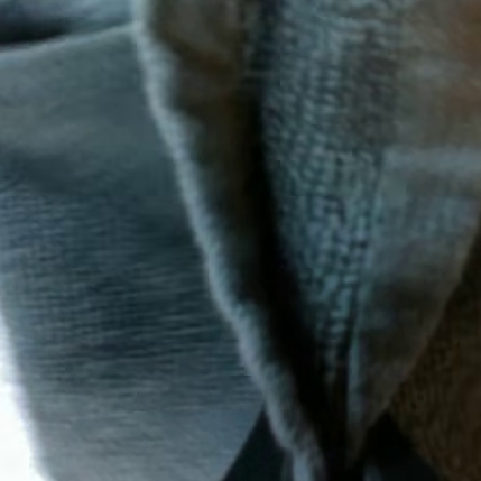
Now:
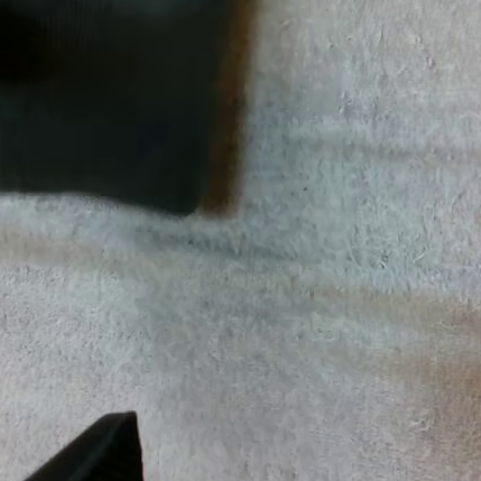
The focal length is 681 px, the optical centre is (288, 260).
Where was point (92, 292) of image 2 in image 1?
out of view
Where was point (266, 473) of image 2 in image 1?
out of view
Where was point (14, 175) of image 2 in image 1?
out of view
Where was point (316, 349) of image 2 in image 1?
out of view
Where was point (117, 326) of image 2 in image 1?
out of view
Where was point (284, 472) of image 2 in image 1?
out of view
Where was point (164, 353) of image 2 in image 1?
out of view
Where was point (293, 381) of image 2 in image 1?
out of view
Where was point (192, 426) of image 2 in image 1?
out of view
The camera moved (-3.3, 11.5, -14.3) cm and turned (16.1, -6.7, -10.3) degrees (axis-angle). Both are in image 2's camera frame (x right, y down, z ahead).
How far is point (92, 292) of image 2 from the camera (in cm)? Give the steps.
Match in image 1: out of view, so can't triangulate
Depth ≈ 35.7 cm
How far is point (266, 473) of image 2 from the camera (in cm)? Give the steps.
Match in image 1: out of view, so can't triangulate
Depth ≈ 32.0 cm
